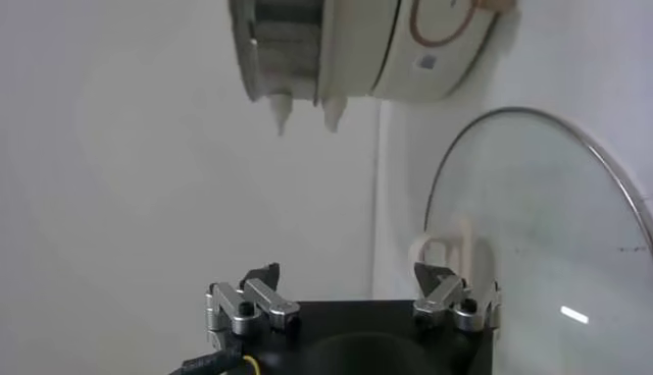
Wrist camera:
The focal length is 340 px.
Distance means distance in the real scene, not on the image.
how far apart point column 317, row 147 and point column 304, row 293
Looks like 0.314 meters.
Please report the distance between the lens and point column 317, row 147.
I'd say 0.697 meters.
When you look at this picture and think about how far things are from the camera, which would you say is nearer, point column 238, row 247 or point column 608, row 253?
Point column 608, row 253 is closest.
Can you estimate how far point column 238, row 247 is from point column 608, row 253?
0.625 meters
